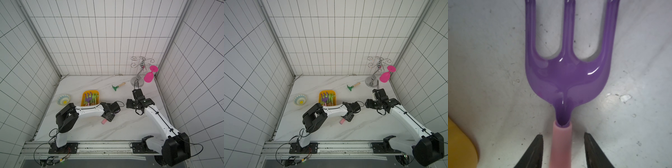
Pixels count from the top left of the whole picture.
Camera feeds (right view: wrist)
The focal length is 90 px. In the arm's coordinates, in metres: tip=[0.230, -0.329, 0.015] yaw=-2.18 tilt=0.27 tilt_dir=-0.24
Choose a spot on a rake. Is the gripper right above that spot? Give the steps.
Rake: at (565, 75)
Spot straight below the gripper: (561, 137)
Gap right in the image: about 0.004 m
Gap up in the image: about 0.060 m
Image right, in the arm's axes = (cos(yaw), sin(yaw)) = (cos(-2.18), sin(-2.18)) = (-0.572, -0.820)
Image up, in the arm's axes = (-sin(yaw), cos(yaw)) = (0.820, -0.572)
Move = gap right * image right + gap up * image up = 0.004 * (-0.572, -0.820) + 0.060 * (0.820, -0.572) = (0.047, -0.038) m
Target = tip + move = (0.230, -0.329) + (0.047, -0.038) = (0.277, -0.367) m
Distance to move = sqrt(0.047^2 + (-0.038)^2) = 0.060 m
Lined up (within 0.02 m)? 0.060 >= 0.02, so no
